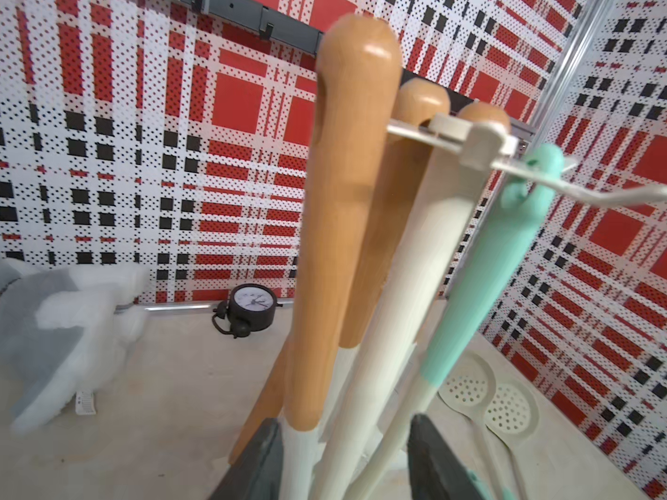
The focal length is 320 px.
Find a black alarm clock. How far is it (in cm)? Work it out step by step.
Position in the image: (249, 308)
Endpoints: (225, 334), (269, 289)
Span in the image = √((269 - 225)² + (334 - 289)²) = 63 px
True span ≈ 11.0 cm
Depth = focal length × true span / span in the image = 320 × 11.0 / 63 = 55.9 cm
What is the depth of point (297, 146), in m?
0.561
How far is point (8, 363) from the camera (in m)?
0.342
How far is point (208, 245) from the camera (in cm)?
59.0
